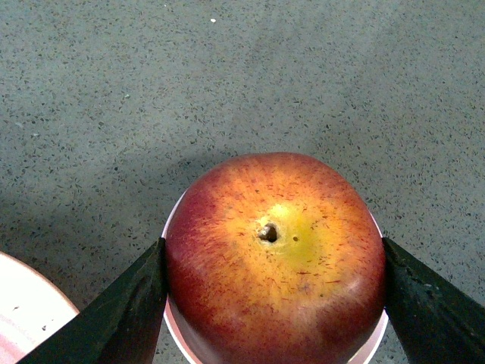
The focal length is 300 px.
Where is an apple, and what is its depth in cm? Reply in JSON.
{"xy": [275, 252], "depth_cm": 8.0}
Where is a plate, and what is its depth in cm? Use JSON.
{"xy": [35, 309], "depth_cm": 14.5}
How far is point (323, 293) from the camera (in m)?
0.076
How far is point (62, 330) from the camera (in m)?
0.063
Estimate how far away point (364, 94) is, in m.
0.260
